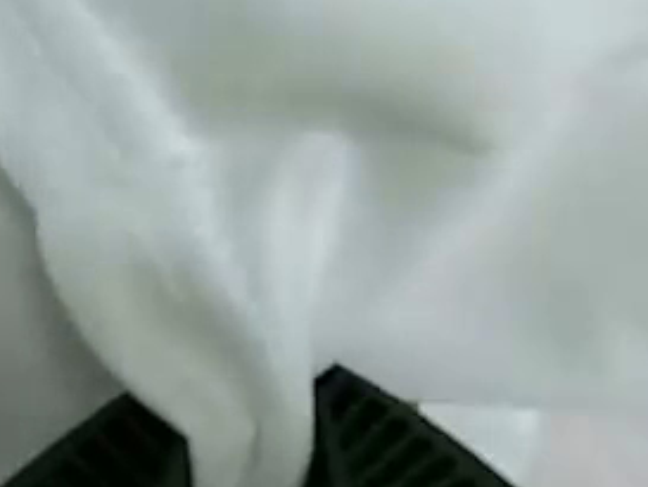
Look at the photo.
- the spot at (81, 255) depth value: 135 millimeters
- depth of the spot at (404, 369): 150 millimeters
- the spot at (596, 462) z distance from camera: 142 millimeters
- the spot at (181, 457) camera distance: 130 millimeters
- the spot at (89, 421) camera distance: 131 millimeters
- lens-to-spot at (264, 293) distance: 142 millimeters
